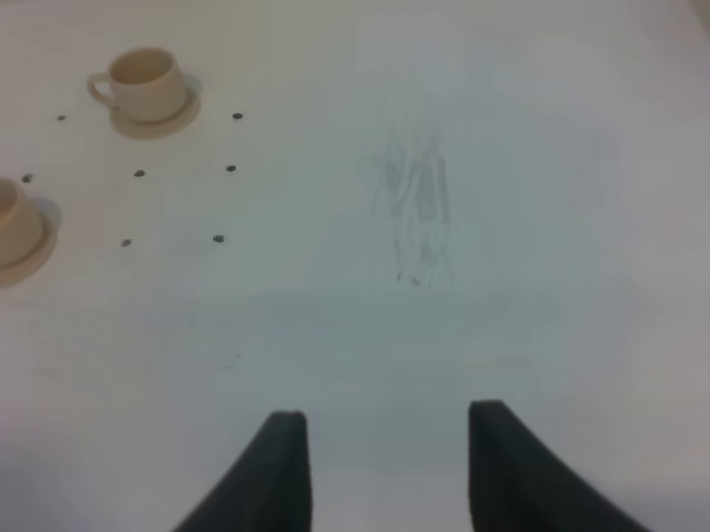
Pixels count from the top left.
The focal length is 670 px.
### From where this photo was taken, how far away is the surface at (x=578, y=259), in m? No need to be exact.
0.40 meters

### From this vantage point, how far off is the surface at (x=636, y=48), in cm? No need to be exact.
53 centimeters

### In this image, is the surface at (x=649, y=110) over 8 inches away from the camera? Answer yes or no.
Yes

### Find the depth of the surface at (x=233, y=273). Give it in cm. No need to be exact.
42 centimeters

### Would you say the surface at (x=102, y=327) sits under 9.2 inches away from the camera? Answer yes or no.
No

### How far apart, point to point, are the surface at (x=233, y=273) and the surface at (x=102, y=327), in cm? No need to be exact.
8 centimeters

